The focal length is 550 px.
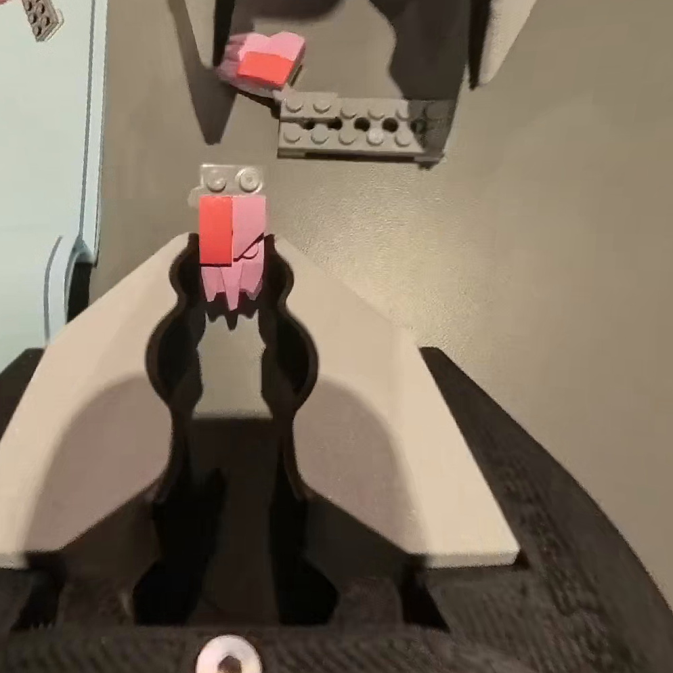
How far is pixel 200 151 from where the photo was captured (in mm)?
163

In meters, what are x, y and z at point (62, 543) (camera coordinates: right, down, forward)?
(-0.033, 0.024, 0.061)

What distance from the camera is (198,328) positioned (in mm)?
158

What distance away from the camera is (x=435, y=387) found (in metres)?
0.093

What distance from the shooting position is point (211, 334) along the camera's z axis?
15.9 cm

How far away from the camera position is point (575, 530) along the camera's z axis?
75mm

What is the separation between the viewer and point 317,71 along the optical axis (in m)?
0.167

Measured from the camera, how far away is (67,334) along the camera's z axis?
0.298 ft

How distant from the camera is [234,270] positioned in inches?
5.25

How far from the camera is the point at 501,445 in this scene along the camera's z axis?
0.279 ft
